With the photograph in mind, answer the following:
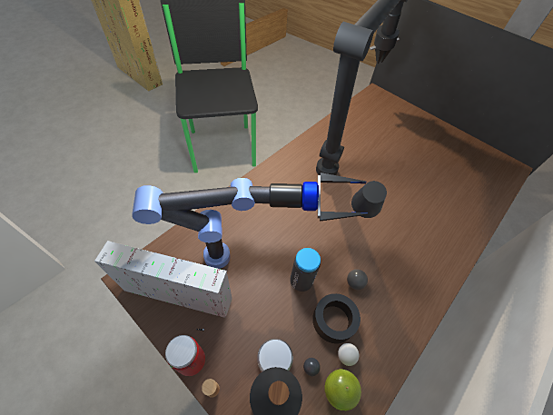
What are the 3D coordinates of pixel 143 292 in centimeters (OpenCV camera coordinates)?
(-34.2, 22.1, 79.9)

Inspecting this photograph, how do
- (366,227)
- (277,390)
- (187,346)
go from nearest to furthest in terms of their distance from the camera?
(277,390)
(187,346)
(366,227)

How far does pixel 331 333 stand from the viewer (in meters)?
0.749

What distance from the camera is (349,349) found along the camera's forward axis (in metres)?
0.729

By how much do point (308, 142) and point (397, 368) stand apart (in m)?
0.810

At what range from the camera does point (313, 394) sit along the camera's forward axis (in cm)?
71.4

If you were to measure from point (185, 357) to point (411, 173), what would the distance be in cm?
95.4

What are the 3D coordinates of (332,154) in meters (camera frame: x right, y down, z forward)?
(0.186, -0.173, 1.013)

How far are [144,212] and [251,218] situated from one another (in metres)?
0.405

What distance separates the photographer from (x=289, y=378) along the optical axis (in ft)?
1.662

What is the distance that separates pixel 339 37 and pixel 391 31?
1.819 ft

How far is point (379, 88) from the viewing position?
1433 millimetres

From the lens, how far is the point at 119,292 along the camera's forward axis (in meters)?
0.829

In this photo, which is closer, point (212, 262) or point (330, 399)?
point (330, 399)

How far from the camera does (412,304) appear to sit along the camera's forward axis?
2.787ft

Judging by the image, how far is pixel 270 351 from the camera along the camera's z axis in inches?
28.76

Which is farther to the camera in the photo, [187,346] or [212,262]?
[212,262]
